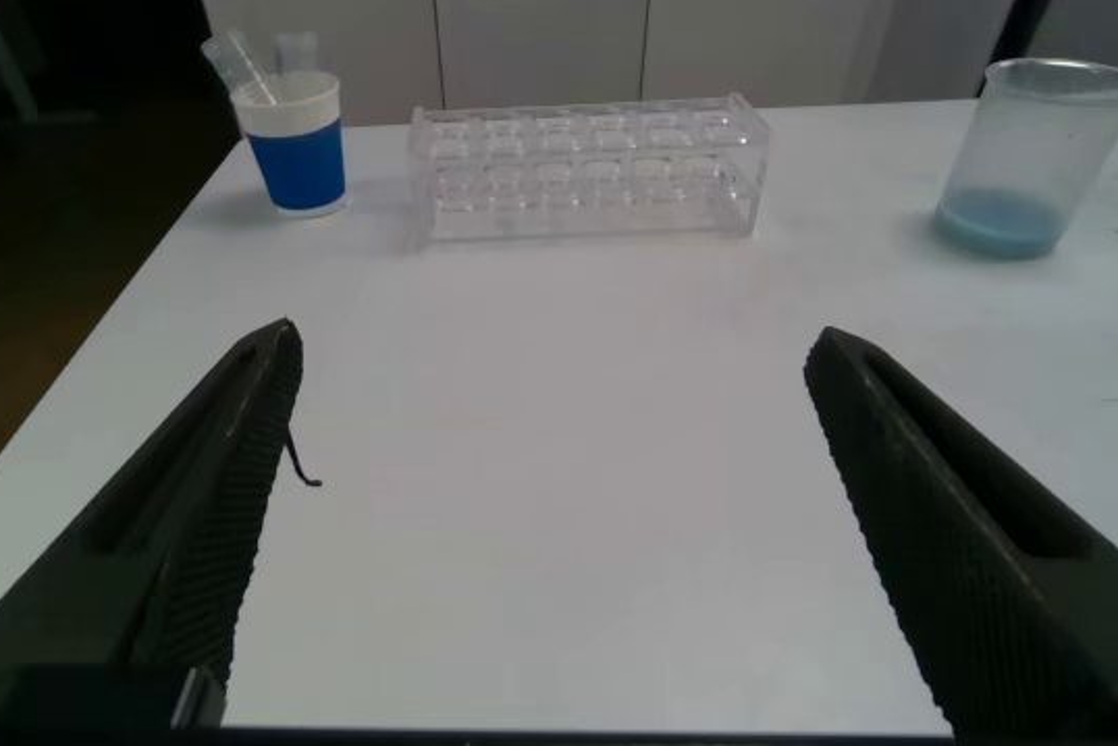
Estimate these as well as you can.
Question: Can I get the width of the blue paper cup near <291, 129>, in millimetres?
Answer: Close to 64 mm.

